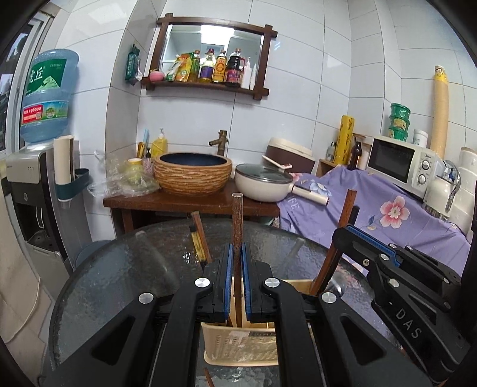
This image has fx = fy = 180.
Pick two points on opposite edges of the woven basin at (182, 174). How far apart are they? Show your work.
Physical size: about 34.4 cm
Edges: (154, 173), (230, 173)
Apparent size = 230 - 154 = 76 px
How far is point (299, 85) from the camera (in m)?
1.021
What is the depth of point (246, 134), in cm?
110.6
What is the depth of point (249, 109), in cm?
104.6
